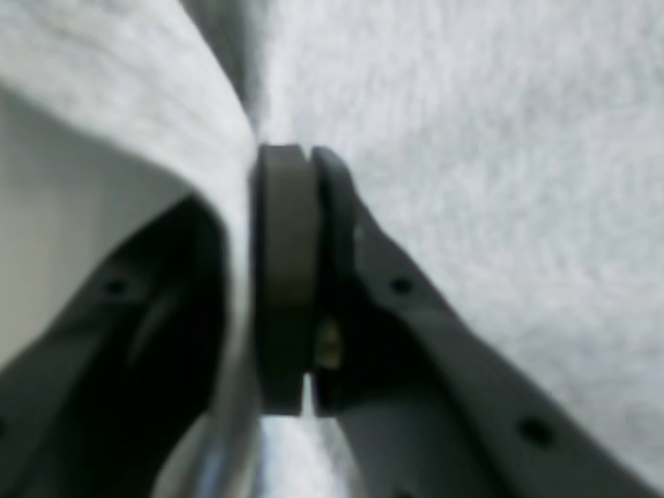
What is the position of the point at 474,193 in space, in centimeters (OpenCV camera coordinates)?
(2.9, -1.2, 13.6)

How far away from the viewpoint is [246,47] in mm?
120

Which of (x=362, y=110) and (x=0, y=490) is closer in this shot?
(x=0, y=490)

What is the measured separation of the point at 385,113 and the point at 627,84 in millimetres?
59

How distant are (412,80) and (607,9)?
0.166ft

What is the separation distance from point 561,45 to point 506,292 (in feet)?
0.185

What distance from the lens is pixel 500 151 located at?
13.8 cm

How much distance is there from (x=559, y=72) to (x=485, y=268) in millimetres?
47

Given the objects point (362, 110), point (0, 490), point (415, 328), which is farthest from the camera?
point (362, 110)

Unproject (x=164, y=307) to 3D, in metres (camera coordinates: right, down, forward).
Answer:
(-0.023, 0.008, 0.085)

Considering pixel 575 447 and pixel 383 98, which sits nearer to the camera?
pixel 575 447

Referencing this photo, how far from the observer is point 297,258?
93mm

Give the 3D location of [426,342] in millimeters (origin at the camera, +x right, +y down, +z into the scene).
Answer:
(11, 11, 76)

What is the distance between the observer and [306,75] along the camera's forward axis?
0.409 ft

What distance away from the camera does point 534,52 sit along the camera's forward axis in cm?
14.1

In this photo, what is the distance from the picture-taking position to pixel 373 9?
129mm

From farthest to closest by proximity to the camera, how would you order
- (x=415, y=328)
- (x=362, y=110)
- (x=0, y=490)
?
(x=362, y=110) → (x=415, y=328) → (x=0, y=490)

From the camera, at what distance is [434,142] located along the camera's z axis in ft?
0.439

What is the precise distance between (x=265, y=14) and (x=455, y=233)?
2.32 inches

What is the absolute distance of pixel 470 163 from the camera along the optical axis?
13.6 centimetres

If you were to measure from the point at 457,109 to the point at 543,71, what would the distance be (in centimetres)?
2.3

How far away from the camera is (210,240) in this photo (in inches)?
3.80
